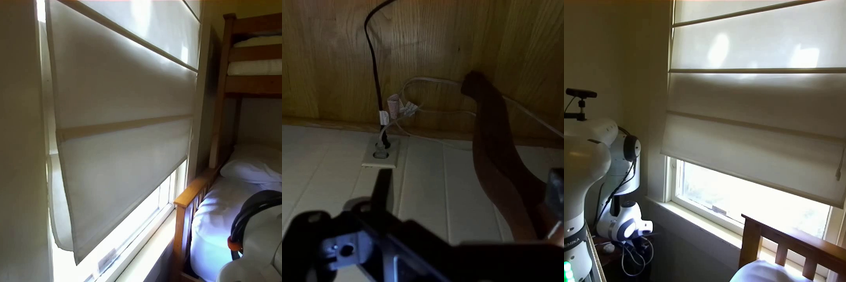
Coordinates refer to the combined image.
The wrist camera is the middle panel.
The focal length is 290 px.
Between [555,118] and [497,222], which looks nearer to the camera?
[497,222]

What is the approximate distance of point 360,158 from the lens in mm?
581

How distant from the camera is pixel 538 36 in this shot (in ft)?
1.872

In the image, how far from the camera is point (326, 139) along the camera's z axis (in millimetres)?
629

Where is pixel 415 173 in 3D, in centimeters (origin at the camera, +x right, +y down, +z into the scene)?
(-1.6, 6.3, 55.8)

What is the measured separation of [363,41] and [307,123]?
238 millimetres

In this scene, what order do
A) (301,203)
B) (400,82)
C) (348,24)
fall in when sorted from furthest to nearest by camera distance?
(400,82) > (348,24) > (301,203)

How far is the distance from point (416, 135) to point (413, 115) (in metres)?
0.047

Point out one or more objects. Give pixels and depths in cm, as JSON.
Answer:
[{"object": "wood floor", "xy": [294, 59], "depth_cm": 60.6}]

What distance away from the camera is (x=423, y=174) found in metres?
0.558

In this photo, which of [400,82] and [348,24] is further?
[400,82]

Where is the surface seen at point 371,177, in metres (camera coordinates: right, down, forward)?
(-0.096, 0.068, 0.534)

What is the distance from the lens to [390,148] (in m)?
0.613

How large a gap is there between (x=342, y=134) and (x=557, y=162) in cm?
48.2

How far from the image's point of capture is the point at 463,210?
483 mm

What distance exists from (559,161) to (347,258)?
0.624 meters

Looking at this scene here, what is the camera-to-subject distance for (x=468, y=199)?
0.507 meters

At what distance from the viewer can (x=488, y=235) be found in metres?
0.444
